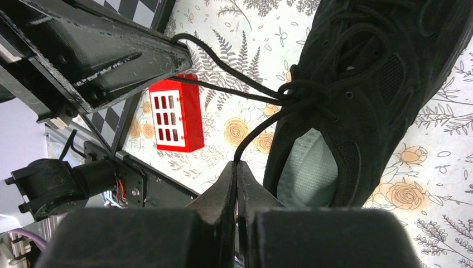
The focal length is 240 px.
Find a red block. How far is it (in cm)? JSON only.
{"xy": [173, 95], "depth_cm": 30.7}
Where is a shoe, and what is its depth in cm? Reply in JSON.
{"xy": [385, 46], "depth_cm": 14.2}
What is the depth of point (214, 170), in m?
0.341
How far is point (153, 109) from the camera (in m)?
0.333
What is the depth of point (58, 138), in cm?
59.8
